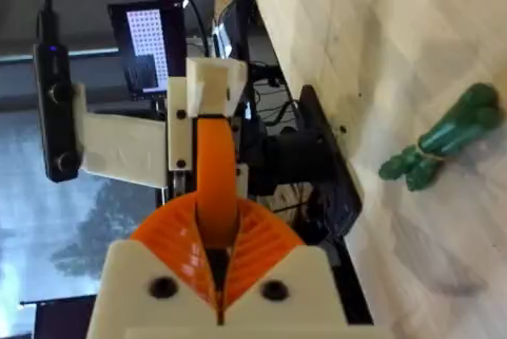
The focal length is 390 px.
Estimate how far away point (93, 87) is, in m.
2.915
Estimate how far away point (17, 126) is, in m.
2.753
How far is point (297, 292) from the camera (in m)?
0.134
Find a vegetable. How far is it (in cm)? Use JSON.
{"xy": [443, 132], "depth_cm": 24.0}
